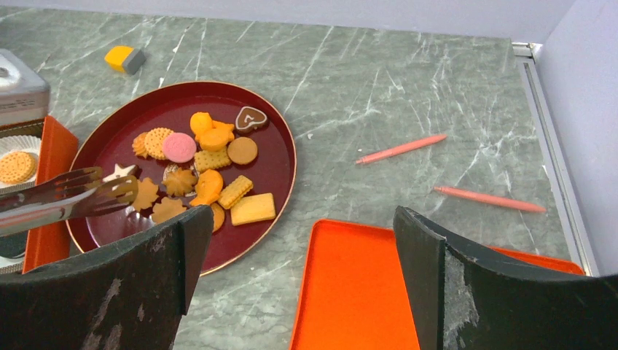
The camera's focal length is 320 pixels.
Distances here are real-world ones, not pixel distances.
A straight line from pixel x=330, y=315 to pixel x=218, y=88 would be 362 millimetres long.
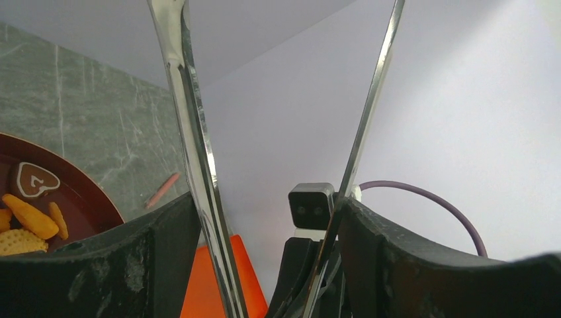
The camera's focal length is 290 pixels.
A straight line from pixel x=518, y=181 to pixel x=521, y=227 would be 103 millimetres long.
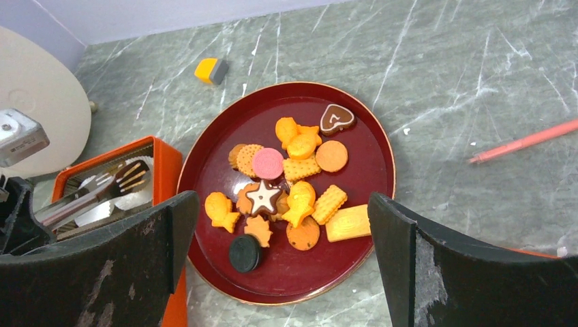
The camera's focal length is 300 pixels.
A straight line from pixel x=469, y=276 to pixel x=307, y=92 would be 395 millimetres long.
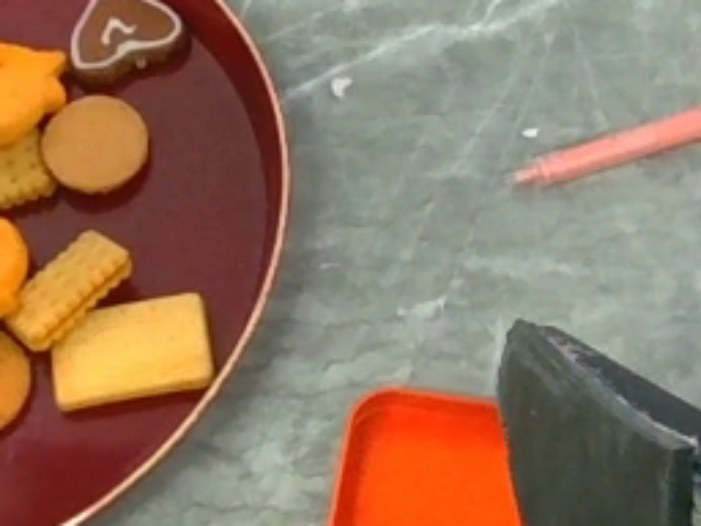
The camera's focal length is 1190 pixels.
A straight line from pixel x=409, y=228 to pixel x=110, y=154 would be 117 millimetres long.
